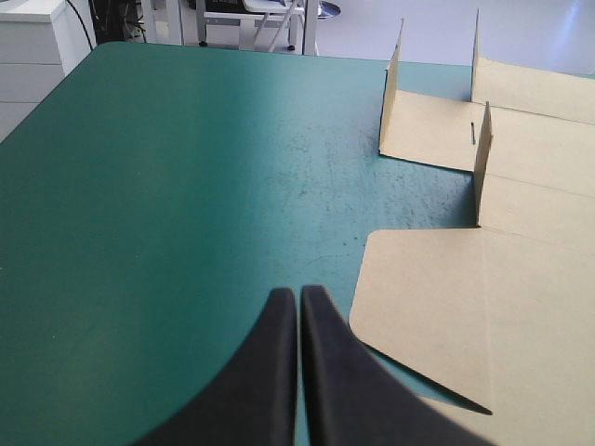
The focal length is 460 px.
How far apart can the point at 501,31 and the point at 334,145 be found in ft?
10.496

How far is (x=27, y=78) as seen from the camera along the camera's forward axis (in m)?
1.501

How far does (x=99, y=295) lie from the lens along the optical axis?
1.143 ft

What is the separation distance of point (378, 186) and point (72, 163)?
31.8cm

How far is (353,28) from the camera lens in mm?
3271

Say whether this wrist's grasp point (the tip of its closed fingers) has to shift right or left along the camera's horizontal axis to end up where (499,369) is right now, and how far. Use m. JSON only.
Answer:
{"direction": "right", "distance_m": 0.140}

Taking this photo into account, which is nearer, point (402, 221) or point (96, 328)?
point (96, 328)

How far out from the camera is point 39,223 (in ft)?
1.329

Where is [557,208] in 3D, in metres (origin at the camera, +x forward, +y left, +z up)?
(0.467, -0.265, -0.009)

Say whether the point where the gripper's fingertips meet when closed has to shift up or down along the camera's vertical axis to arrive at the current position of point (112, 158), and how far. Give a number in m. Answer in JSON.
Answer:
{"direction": "up", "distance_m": 0.076}

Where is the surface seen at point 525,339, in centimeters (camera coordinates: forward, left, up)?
(34.0, -17.0, -10.2)

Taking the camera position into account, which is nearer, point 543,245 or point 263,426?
point 263,426

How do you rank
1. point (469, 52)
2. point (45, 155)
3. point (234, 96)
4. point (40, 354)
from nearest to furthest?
point (40, 354) < point (45, 155) < point (234, 96) < point (469, 52)

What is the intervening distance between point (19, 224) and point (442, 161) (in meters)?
0.428

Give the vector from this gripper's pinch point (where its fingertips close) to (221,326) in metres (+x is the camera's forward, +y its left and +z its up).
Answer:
(0.212, 0.053, -0.060)

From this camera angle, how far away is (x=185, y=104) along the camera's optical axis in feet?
1.940

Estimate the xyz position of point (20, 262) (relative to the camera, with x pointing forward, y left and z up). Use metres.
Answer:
(0.369, 0.216, -0.050)

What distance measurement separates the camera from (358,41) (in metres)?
3.074

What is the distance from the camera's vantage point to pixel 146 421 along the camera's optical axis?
277mm

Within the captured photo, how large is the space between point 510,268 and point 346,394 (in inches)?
14.62

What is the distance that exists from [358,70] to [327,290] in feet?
1.478

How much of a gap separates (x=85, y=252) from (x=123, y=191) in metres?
0.082

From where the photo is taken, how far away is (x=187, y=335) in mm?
325

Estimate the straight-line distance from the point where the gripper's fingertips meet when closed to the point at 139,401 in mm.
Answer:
214

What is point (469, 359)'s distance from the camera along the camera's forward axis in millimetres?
324

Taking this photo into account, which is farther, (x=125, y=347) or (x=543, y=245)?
(x=543, y=245)

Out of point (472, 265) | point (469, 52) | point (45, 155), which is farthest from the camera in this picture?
point (469, 52)
